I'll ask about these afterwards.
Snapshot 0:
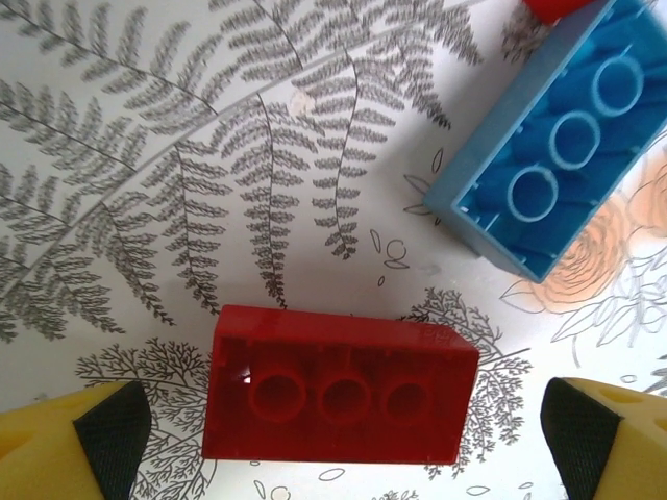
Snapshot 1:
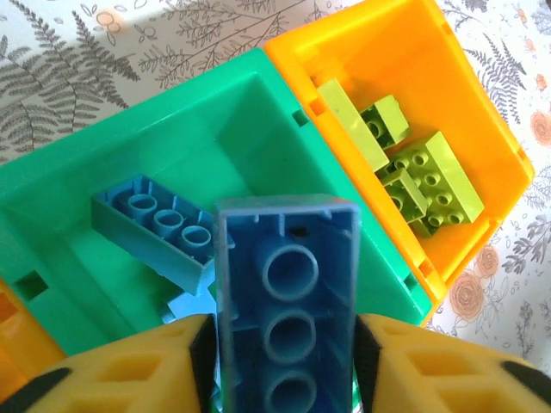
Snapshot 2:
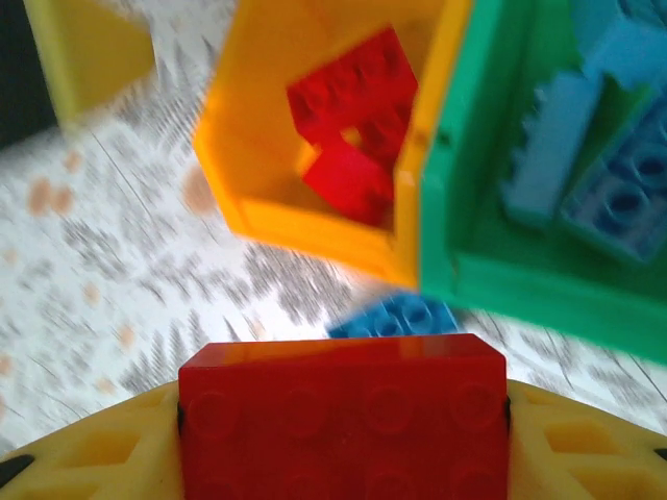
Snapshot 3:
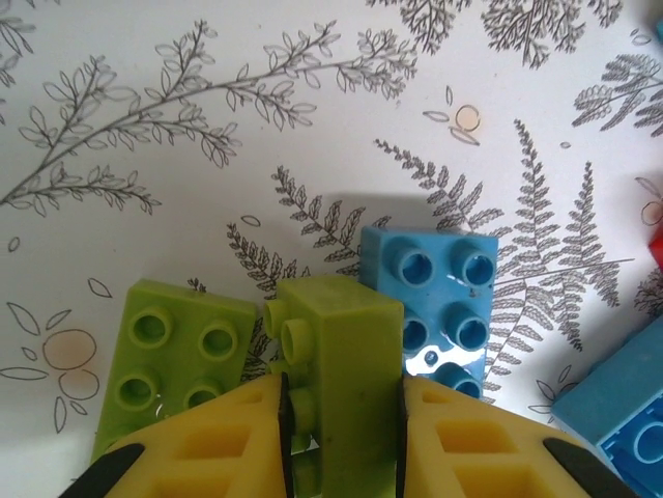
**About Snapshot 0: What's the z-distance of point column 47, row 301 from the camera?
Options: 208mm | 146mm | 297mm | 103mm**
103mm

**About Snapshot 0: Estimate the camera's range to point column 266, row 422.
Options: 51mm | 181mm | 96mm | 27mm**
96mm

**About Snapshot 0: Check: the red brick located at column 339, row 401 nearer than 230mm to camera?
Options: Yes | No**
Yes

